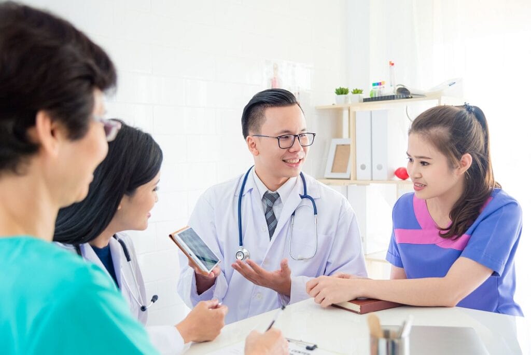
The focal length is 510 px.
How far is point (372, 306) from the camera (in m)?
1.543
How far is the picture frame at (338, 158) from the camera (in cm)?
368.8
